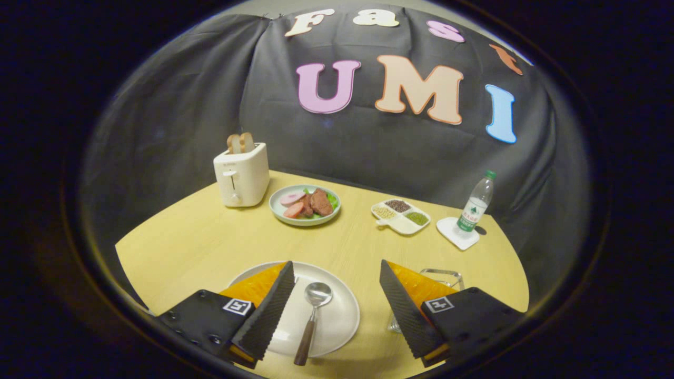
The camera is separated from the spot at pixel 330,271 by 312 mm.
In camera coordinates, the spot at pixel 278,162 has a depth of 852 mm.
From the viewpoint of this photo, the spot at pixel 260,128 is 782 mm away.
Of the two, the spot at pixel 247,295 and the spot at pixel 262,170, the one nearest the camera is the spot at pixel 247,295.
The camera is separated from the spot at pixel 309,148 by 770 mm.
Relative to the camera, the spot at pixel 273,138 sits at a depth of 793 mm.
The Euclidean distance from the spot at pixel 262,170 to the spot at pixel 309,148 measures 311 mm.
